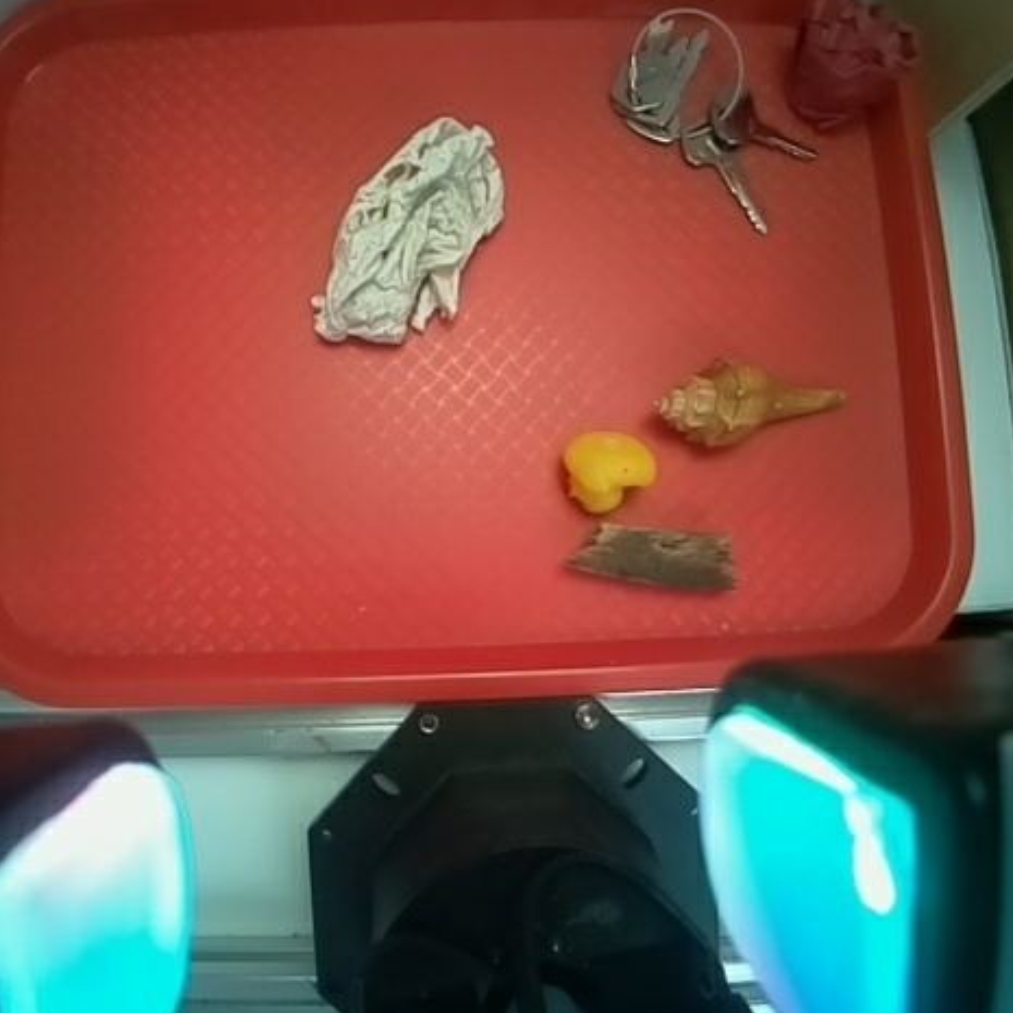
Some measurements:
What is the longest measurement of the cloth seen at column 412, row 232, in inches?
3.5 inches.
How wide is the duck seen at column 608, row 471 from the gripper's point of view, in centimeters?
3.4 centimeters.
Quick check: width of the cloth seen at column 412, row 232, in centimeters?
4.8 centimeters.
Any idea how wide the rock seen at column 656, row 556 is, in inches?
0.9 inches.
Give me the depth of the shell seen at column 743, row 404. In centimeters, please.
26.4 centimeters.
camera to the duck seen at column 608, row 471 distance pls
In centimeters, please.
26.4 centimeters.
